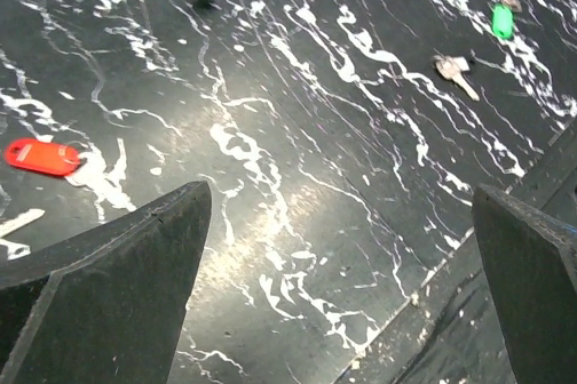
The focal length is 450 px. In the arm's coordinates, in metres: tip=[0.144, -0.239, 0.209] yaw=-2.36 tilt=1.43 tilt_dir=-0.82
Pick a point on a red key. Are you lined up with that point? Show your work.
Red key: pixel (50, 159)
Spot straight below the gripper: (269, 309)
Offset right in the picture: about -0.165 m
Offset up in the picture: about 0.091 m
Picture right, in the arm's axes = (cos(yaw), sin(yaw)) = (cos(-2.36), sin(-2.36)) = (-0.710, -0.704)
Picture up, in the arm's axes = (-sin(yaw), cos(yaw)) = (0.704, -0.710)
Move = offset right * picture right + offset up * picture up = -0.165 * (-0.710, -0.704) + 0.091 * (0.704, -0.710) = (0.181, 0.052) m
Goal = tip + move = (0.144, -0.239) + (0.181, 0.052) = (0.325, -0.187) m
Distance to move = sqrt(0.181^2 + 0.052^2) = 0.188 m
Lined up (within 0.02 m)? 0.188 >= 0.02, so no
